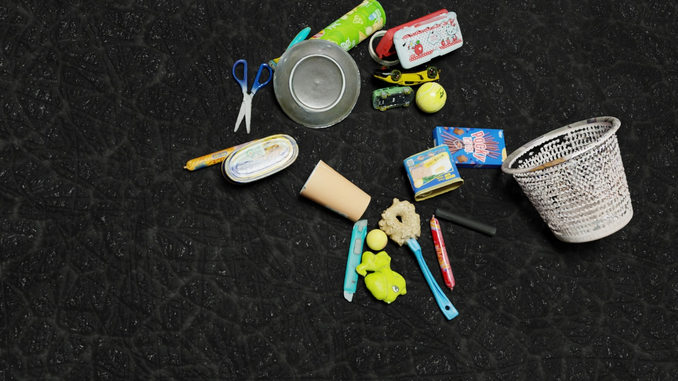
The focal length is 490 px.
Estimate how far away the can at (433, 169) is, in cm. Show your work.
Edges: (409, 181), (455, 164)
Real size ≈ 9.8 cm
Size in the image = √((455 - 409)² + (181 - 164)²) = 49 px
Depth = focal length · real size / size in the image = 490 · 9.8 / 49 = 98.0 cm
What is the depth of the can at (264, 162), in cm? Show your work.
Edges: (223, 174), (297, 143)
Real size ≈ 15.3 cm
Size in the image = √((297 - 223)² + (174 - 143)²) = 80 px
Depth = focal length · real size / size in the image = 490 · 15.3 / 80 = 93.7 cm
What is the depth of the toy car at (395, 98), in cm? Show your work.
Edges: (372, 102), (414, 94)
Real size ≈ 9.2 cm
Size in the image = √((414 - 372)² + (102 - 94)²) = 43 px
Depth = focal length · real size / size in the image = 490 · 9.2 / 43 = 104.8 cm
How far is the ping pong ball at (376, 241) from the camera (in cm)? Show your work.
Edges: (365, 239), (387, 239)
Real size ≈ 4.3 cm
Size in the image = 387 - 365 = 22 px
Depth = focal length · real size / size in the image = 490 · 4.3 / 22 = 95.8 cm
